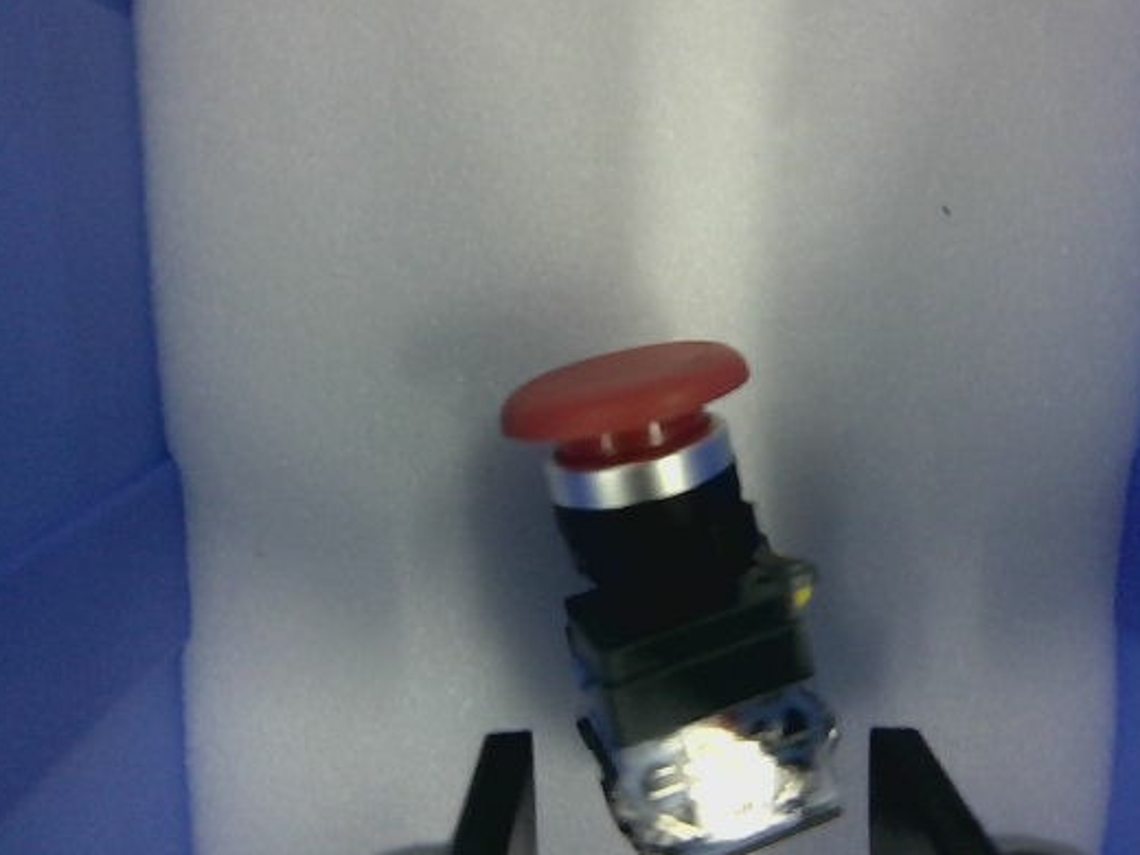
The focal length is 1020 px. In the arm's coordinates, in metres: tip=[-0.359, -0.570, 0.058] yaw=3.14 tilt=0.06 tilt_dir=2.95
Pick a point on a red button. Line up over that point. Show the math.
Red button: pixel (654, 551)
Where the gripper would land: (698, 778)
Offset right in the image ≈ -0.006 m
Offset up in the image ≈ 0.038 m
Image right, in the arm's axes = (cos(yaw), sin(yaw)) = (cos(3.14), sin(3.14)) = (-1.000, 0.002)
Image up, in the arm's axes = (-sin(yaw), cos(yaw)) = (-0.002, -1.000)
Move = offset right × image right + offset up × image up = -0.006 × (-1.000, 0.002) + 0.038 × (-0.002, -1.000) = (0.006, -0.038) m
Goal = tip + move = (-0.359, -0.570) + (0.006, -0.038) = (-0.353, -0.608) m
Length of the move = √(0.006² + (-0.038)²) = 0.038 m
Lined up before the move (within 0.02 m)? 0.038 ≥ 0.02, so no
